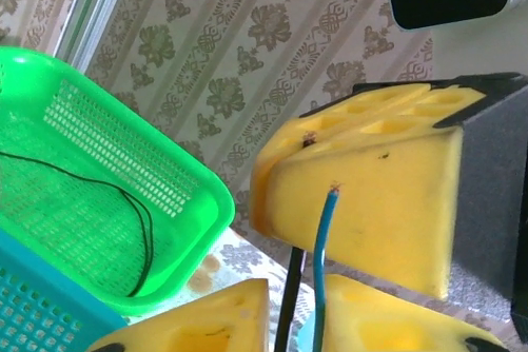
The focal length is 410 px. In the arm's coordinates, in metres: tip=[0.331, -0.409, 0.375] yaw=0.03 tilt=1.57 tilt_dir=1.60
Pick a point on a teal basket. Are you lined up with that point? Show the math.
Teal basket: pixel (21, 323)
Spot straight below the gripper: (293, 297)
Error right in the image ≈ -0.082 m
Error up in the image ≈ 0.166 m, ignoring height (the point only appears below the landing spot because of the viewpoint)
Image right, in the arm's axes = (cos(yaw), sin(yaw)) = (cos(0.03), sin(0.03)) = (1.000, 0.030)
Image up, in the arm's axes = (-sin(yaw), cos(yaw)) = (-0.030, 1.000)
Move = error right × image right + error up × image up = -0.082 × (1.000, 0.030) + 0.166 × (-0.030, 1.000) = (-0.087, 0.164) m
New position = tip + move = (0.331, -0.409) + (-0.087, 0.164) = (0.244, -0.245) m
Distance to move = √((-0.087)² + 0.164²) = 0.186 m
Lined up (within 0.02 m)? 0.186 ≥ 0.02, so no
